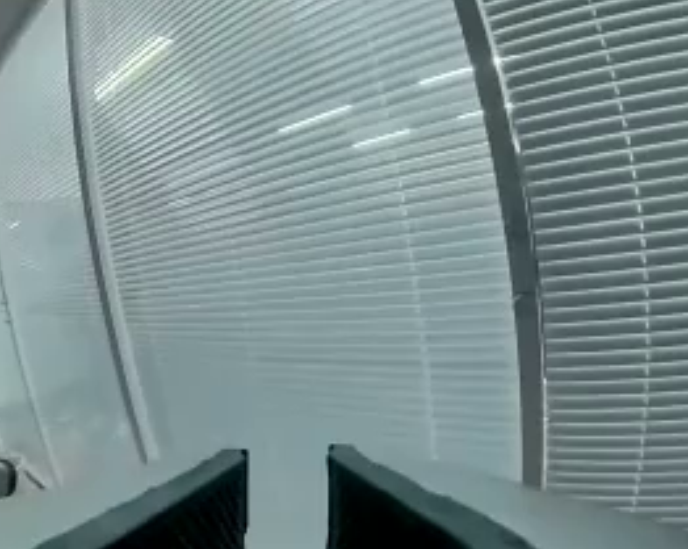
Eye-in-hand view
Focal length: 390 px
camera to point (69, 437) distance pls
149.7 cm
Please identify which of point (242, 508) and point (284, 421) is nearest the camera.
point (242, 508)
Could you figure out which of point (229, 214) and point (466, 453) is farther away?
point (229, 214)
Based on this photo, what's the distance between point (69, 437) and point (284, 421)?
135.0 cm
depth of point (513, 109)
54.4 cm
Looking at this photo, what's the depth of point (72, 413)?
141.9 cm
Distance between point (513, 109) and point (466, 453) please
57.7 cm
